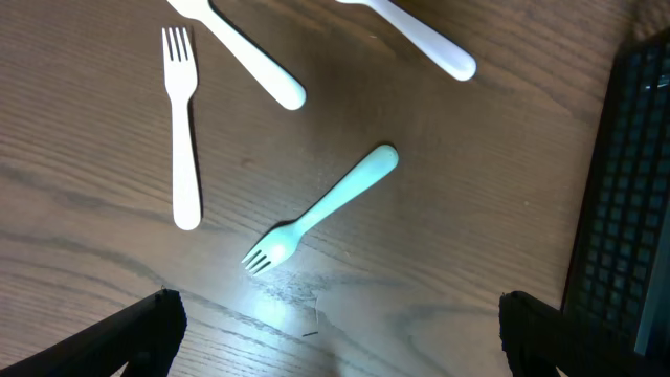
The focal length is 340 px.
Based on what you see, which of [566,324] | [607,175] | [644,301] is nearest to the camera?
[566,324]

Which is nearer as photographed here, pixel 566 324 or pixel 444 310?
pixel 566 324

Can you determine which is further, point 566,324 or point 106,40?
point 106,40

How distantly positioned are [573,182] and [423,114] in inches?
5.73

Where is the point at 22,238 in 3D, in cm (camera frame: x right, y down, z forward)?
(-26.6, 4.1, 28.4)

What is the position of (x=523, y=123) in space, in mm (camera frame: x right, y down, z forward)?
(160, -57, 290)

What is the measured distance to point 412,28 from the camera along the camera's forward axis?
280mm

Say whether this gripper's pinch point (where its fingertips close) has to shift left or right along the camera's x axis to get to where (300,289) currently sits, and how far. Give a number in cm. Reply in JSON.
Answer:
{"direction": "left", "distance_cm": 3.1}

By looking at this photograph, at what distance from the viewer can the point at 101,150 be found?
11.07 inches

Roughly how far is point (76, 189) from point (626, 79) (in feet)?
1.52

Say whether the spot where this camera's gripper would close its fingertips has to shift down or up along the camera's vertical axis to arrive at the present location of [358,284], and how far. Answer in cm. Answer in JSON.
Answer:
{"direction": "down", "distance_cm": 4.9}

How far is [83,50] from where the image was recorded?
276 mm

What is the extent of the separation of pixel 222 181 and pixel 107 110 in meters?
0.11

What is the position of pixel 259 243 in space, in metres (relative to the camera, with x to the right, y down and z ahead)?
(-0.065, 0.045, 0.282)

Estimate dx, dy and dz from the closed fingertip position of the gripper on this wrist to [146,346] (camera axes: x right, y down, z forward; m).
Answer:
(-0.045, 0.004, -0.014)

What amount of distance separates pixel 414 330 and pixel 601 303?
0.15 metres

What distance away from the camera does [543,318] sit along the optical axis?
2.94 inches

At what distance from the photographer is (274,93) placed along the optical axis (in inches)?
11.01

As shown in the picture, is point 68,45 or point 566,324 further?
point 68,45

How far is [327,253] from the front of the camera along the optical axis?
292 mm

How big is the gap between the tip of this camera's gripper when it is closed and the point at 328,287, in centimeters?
20.5

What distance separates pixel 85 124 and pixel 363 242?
0.25 m

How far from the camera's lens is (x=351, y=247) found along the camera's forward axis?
0.29m

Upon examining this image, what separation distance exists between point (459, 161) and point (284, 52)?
173mm

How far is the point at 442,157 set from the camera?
29.0 centimetres

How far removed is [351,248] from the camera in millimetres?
293

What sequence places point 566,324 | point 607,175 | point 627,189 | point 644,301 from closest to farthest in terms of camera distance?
point 566,324, point 644,301, point 627,189, point 607,175
